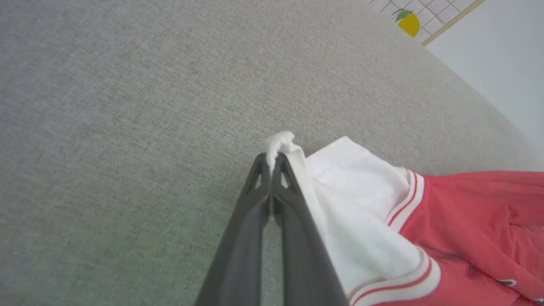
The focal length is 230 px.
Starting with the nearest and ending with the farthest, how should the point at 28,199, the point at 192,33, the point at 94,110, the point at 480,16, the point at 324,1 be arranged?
the point at 28,199, the point at 94,110, the point at 192,33, the point at 324,1, the point at 480,16

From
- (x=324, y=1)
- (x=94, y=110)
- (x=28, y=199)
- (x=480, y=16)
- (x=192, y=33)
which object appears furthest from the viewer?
(x=480, y=16)

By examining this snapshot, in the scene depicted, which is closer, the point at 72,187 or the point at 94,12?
the point at 72,187

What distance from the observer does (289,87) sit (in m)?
0.181

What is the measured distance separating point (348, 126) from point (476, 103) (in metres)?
0.285

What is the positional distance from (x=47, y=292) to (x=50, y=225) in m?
0.029

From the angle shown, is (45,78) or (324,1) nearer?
(45,78)

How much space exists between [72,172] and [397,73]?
0.303 meters

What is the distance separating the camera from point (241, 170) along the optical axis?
14.4cm

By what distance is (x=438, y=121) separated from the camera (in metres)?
0.258

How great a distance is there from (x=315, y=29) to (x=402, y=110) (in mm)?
123

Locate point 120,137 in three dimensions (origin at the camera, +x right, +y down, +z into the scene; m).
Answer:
(-0.084, -0.008, 0.120)

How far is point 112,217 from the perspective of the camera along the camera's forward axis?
10.8cm

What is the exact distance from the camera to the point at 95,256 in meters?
0.102

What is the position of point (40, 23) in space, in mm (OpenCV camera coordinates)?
(-141, -78, 120)

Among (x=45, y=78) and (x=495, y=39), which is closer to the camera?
(x=45, y=78)

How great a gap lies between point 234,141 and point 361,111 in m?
0.125

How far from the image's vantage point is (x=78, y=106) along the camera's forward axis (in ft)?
0.379

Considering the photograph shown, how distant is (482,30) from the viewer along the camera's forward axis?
0.860 meters

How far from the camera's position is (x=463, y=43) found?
3.022 ft

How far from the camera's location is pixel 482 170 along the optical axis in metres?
0.262

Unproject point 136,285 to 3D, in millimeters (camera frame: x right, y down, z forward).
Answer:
(-66, 64, 106)

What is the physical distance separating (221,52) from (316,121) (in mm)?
92
